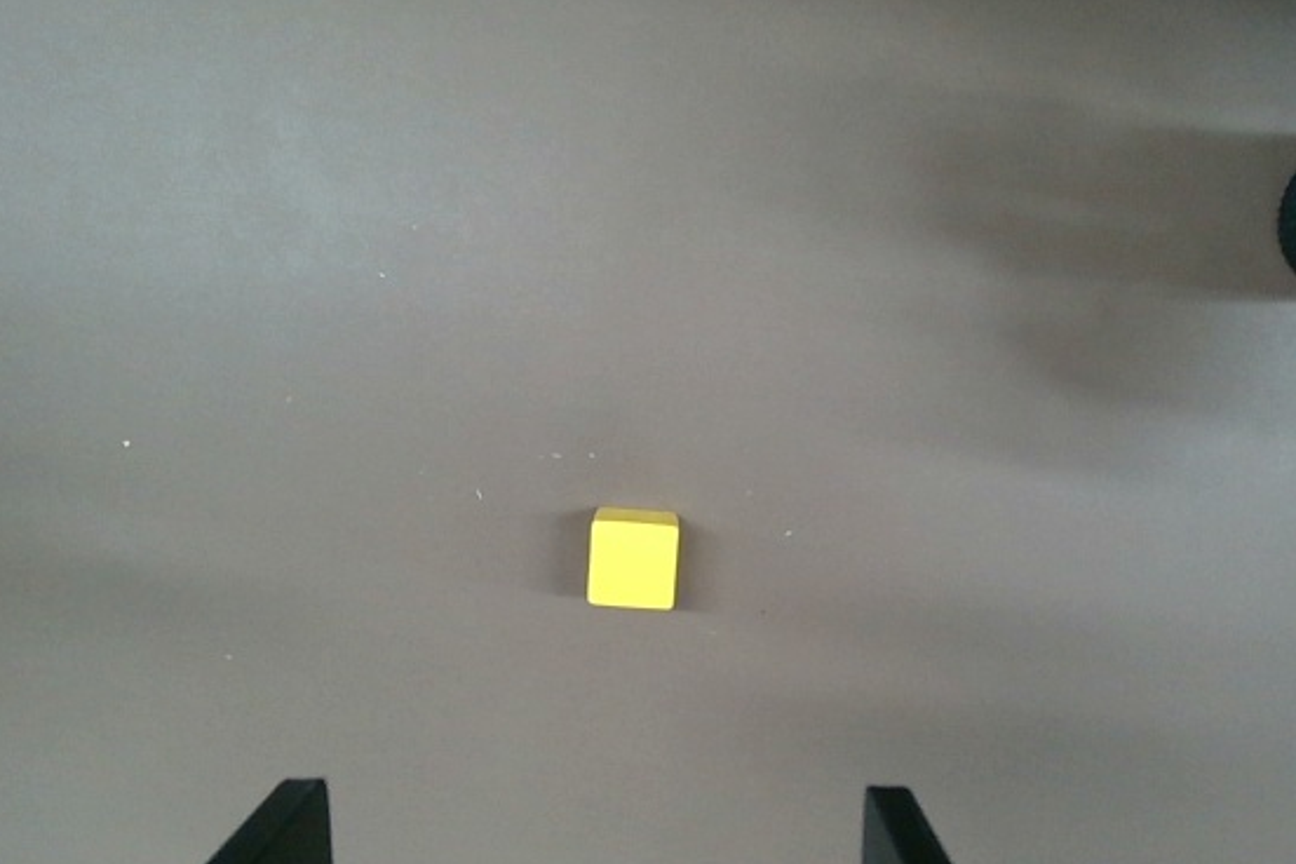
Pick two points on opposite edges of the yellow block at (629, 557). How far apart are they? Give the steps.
Actual span ≈ 4.9 cm
Edges: (589, 555), (676, 561)
Apparent span = √((676 - 589)² + (561 - 555)²) = 87 px
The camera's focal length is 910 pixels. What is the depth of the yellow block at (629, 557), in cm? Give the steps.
Depth = focal length · actual span / apparent span = 910 · 4.9 / 87 = 51.3 cm
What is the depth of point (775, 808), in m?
0.593
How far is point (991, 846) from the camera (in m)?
0.596
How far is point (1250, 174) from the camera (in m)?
0.536
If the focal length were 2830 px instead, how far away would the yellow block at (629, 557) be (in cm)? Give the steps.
Depth = focal length · actual span / apparent span = 2830 · 4.9 / 87 = 159.4 cm
